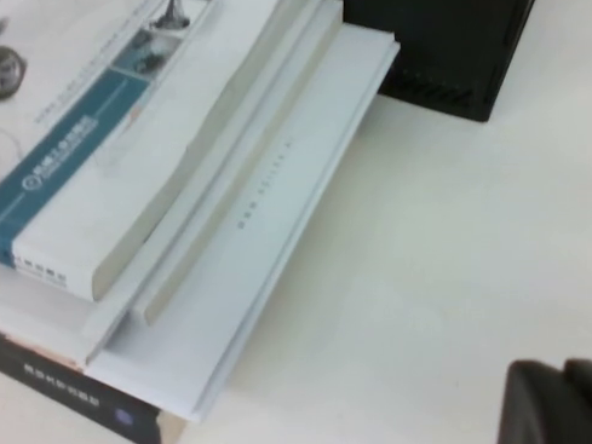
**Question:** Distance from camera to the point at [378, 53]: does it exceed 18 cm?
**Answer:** yes

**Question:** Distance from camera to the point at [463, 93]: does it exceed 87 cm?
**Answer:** no

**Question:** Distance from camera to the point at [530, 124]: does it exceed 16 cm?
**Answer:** yes

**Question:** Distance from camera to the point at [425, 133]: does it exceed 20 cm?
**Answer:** yes

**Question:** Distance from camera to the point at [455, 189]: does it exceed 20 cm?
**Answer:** yes

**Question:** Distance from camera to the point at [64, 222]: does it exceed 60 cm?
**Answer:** no

